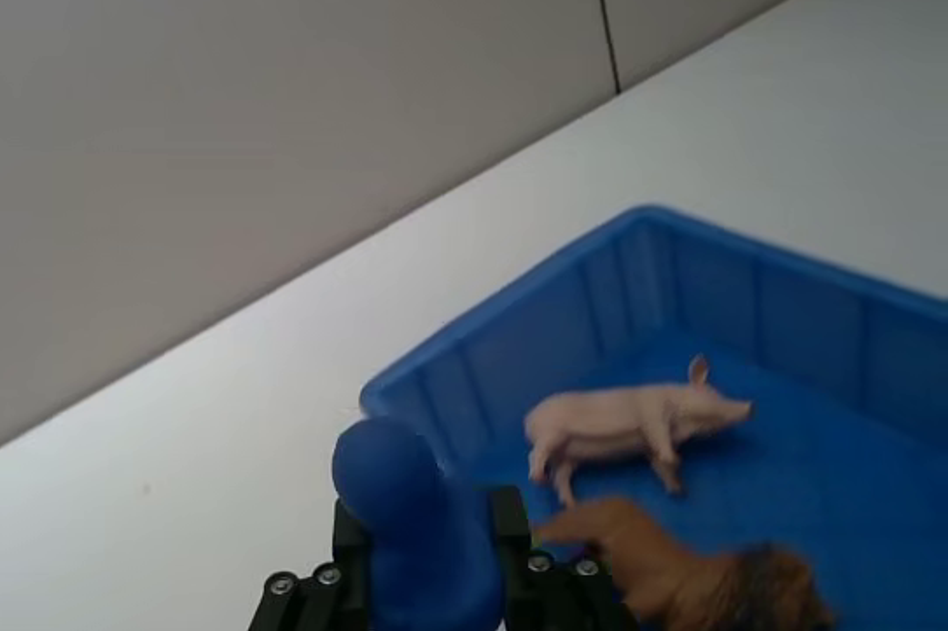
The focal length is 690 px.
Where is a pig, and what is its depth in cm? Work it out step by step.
Pixel: (576, 427)
Opposite edges: (530, 468), (752, 407)
Size in pixels = sqrt((752 - 530)**2 + (468 - 407)**2) = 230 px
Actual size ~ 9.3 cm
Depth = focal length * actual size / size in pixels = 690 * 9.3 / 230 = 27.9 cm
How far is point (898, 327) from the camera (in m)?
0.245
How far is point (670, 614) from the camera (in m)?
0.216
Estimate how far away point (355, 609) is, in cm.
14.5
